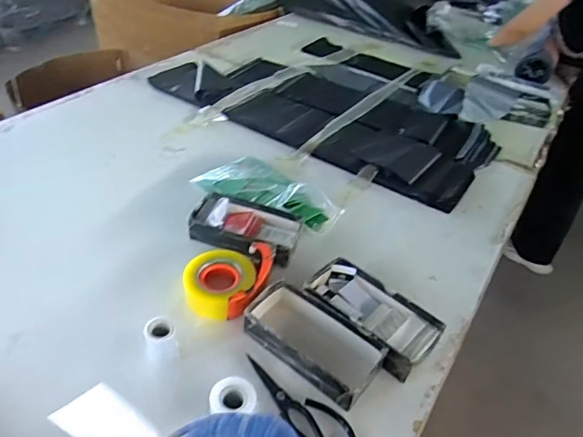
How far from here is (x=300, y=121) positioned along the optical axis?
1225 mm

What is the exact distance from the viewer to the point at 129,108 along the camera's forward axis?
1.208 meters

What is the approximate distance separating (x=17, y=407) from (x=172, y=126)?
2.435 feet

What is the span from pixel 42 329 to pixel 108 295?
0.364ft

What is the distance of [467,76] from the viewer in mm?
1300

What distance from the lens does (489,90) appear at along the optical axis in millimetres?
1240

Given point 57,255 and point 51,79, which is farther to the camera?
point 51,79

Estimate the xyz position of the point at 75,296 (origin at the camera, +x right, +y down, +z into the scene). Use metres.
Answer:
(-0.363, 0.131, 0.773)

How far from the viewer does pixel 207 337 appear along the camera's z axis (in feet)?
2.434

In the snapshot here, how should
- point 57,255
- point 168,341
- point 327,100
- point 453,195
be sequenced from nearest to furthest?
point 168,341, point 57,255, point 453,195, point 327,100

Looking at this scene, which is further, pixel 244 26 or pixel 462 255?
pixel 244 26

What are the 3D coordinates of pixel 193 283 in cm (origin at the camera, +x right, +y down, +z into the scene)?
(-16.6, 11.0, 78.7)

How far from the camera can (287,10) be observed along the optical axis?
1.726 metres

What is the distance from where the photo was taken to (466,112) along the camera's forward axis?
4.244 ft

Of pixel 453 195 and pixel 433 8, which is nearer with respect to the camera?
pixel 453 195

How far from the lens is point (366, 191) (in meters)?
1.060

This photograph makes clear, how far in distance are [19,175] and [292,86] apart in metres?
0.737

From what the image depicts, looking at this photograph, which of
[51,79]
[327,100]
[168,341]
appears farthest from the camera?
[51,79]

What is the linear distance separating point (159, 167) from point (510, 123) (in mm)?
929

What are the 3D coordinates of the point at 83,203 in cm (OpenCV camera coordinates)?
(-44.2, -3.1, 97.7)

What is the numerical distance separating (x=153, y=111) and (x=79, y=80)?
3.086 ft

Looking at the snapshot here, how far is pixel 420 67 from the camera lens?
1488 millimetres

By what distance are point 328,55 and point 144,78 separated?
1.960ft
